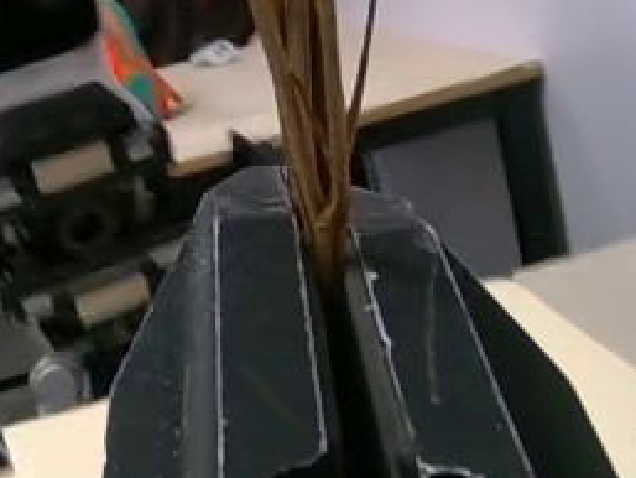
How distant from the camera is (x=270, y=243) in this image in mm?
76

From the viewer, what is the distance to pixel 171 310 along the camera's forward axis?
0.239ft

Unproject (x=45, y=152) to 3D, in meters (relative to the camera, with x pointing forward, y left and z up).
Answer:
(0.225, 0.064, 0.020)

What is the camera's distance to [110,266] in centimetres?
24.2

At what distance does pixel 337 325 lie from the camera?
7.5 centimetres

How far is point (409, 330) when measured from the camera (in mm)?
70

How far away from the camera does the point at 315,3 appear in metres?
0.081

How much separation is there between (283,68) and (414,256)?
19 mm

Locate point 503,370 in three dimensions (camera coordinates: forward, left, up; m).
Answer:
(0.069, -0.012, -0.009)

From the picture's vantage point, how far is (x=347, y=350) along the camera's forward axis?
0.073 meters

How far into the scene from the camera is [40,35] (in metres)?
0.232

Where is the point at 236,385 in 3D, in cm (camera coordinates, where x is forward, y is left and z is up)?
(6.4, 0.5, -0.9)

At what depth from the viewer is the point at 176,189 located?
251mm
